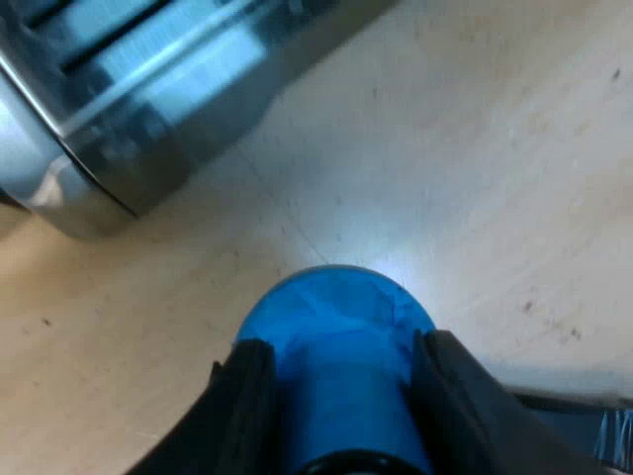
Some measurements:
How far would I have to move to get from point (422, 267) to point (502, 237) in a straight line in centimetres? About 3.6 cm.
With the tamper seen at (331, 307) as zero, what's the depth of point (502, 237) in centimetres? About 12.6 cm.
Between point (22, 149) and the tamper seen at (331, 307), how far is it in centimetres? Somewhere around 11.0 cm.
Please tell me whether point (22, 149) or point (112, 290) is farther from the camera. Point (112, 290) is the more distant one.
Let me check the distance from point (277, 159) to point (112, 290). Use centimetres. Close to 8.1 cm.
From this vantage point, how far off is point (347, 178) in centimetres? 24.1 cm or so.
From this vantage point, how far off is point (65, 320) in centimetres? Approximately 22.7 cm.
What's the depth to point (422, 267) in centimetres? It's about 24.5 cm away.
